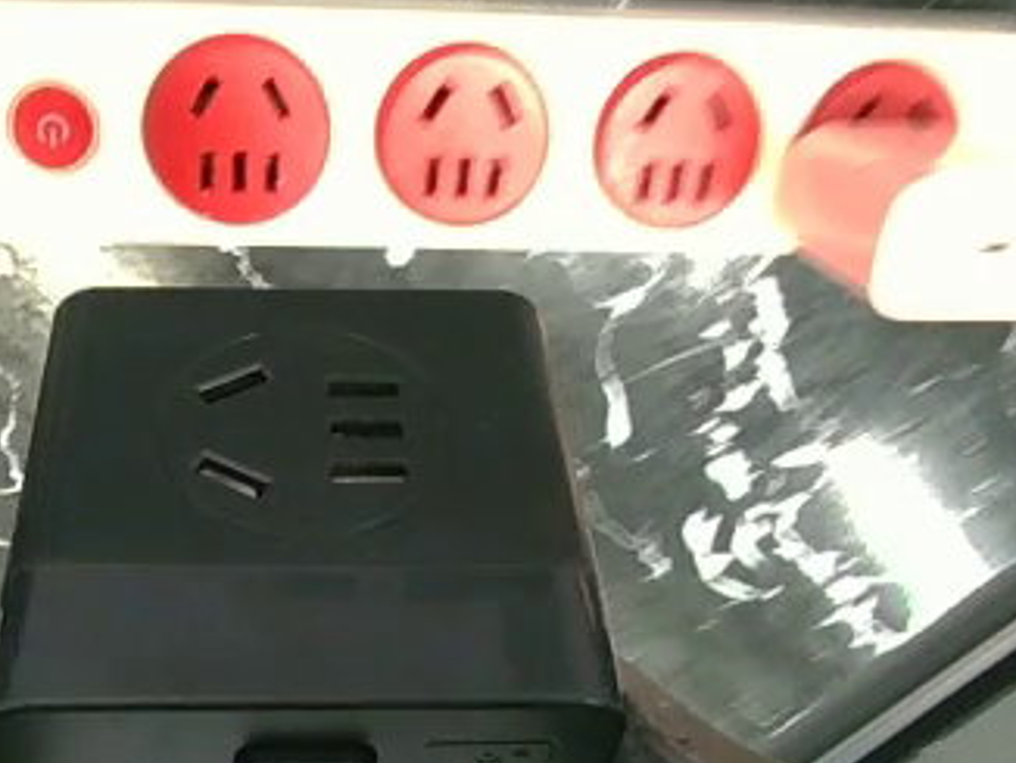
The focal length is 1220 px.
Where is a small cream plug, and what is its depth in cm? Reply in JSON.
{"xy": [948, 235], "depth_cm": 21.8}
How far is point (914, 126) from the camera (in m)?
0.248
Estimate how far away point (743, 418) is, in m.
0.316
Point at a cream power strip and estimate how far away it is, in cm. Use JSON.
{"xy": [497, 126], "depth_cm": 24.0}
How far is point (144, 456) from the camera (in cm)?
12.5
